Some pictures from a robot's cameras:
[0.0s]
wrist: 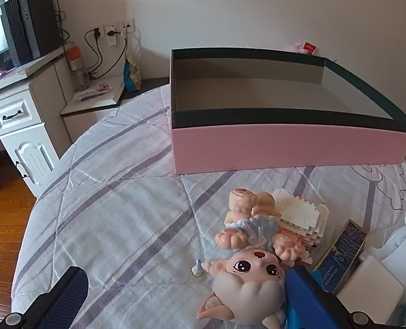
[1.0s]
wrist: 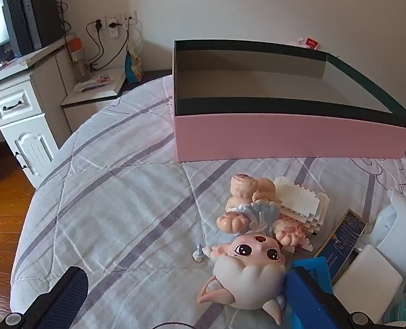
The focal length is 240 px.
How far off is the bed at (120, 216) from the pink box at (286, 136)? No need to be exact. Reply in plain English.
The direct distance between the pink box at (286, 136) and the bed at (120, 216) works out to 0.15 meters.

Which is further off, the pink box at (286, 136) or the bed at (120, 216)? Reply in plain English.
Between the pink box at (286, 136) and the bed at (120, 216), the one lying at greater depth is the pink box.

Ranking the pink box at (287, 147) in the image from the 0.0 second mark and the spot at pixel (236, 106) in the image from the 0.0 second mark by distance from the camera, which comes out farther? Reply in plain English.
Between the pink box at (287, 147) in the image from the 0.0 second mark and the spot at pixel (236, 106) in the image from the 0.0 second mark, the greater distance from the camera belongs to the spot at pixel (236, 106) in the image from the 0.0 second mark.

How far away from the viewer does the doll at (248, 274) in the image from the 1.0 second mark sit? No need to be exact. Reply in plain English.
The doll at (248, 274) in the image from the 1.0 second mark is at a depth of 0.10 meters.

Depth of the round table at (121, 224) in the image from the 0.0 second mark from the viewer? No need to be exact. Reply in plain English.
The camera sees the round table at (121, 224) in the image from the 0.0 second mark at a depth of 0.16 meters.

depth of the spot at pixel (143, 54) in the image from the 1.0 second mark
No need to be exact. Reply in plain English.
As far as I can tell, the spot at pixel (143, 54) in the image from the 1.0 second mark is 1.25 meters from the camera.

